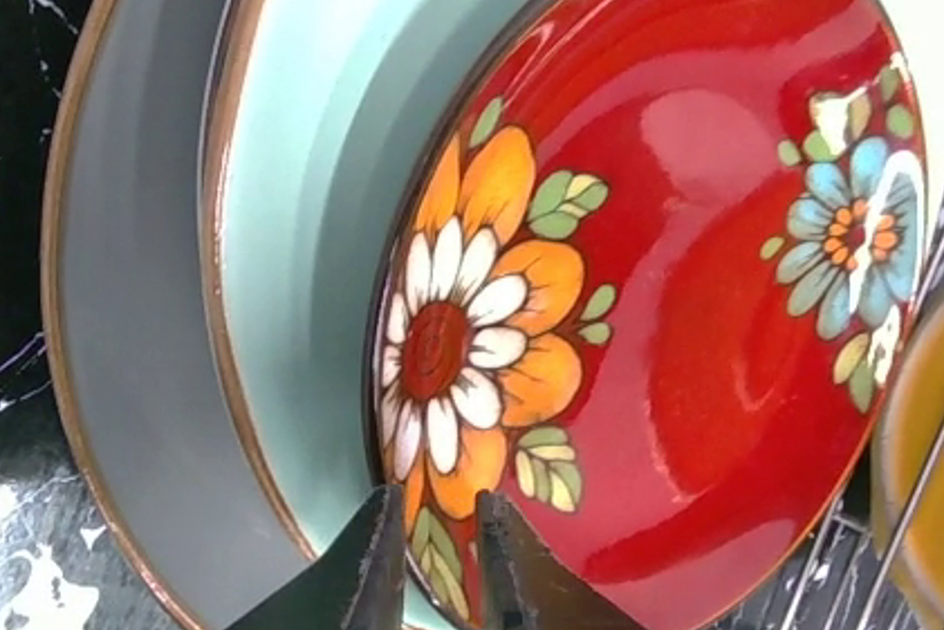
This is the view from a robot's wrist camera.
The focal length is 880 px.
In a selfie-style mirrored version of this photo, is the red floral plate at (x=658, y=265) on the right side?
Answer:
no
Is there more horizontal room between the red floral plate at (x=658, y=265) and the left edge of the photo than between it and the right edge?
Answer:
yes
